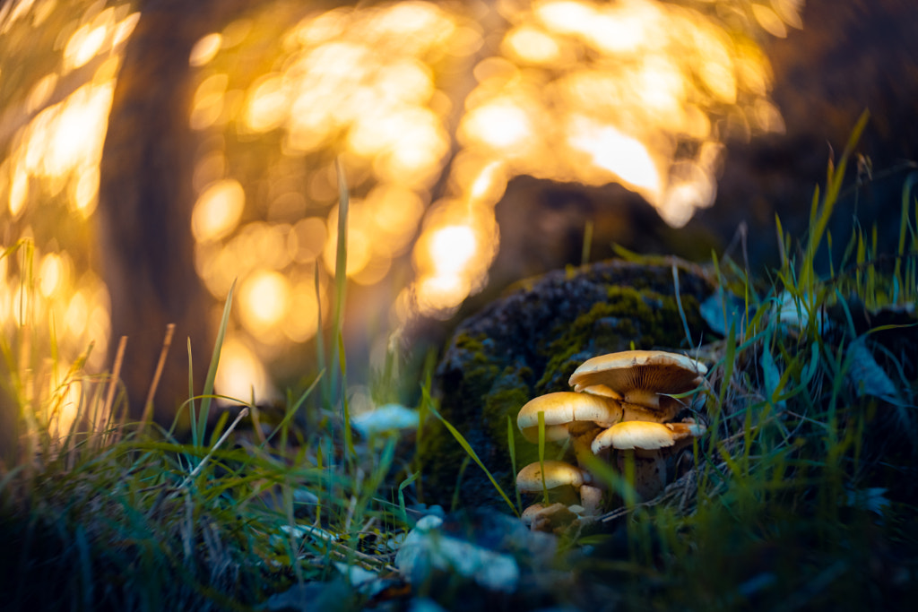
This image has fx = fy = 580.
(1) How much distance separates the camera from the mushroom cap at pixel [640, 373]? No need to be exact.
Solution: The estimated depth of the mushroom cap at pixel [640, 373] from the camera is 25 centimetres.
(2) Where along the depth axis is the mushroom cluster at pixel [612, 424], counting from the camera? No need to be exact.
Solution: Along the camera's viewing axis, the mushroom cluster at pixel [612, 424] is 25 centimetres out.
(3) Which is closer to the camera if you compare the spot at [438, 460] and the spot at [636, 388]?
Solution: Out of the spot at [438, 460] and the spot at [636, 388], closest to the camera is the spot at [636, 388].
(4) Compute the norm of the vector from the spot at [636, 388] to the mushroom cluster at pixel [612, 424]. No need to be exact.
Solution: The mushroom cluster at pixel [612, 424] lies at a distance from the spot at [636, 388] of about 2 centimetres.
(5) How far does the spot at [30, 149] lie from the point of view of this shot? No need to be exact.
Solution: Relative to the camera, the spot at [30, 149] sits at a depth of 36 centimetres.
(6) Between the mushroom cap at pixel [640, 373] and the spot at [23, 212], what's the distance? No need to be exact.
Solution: As the crow flies, the mushroom cap at pixel [640, 373] to the spot at [23, 212] is 36 centimetres.
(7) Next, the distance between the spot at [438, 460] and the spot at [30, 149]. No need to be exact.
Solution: The 3D distance between the spot at [438, 460] and the spot at [30, 149] comes to 32 centimetres.
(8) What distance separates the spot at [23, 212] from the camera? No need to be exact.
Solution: The camera is separated from the spot at [23, 212] by 35 centimetres.
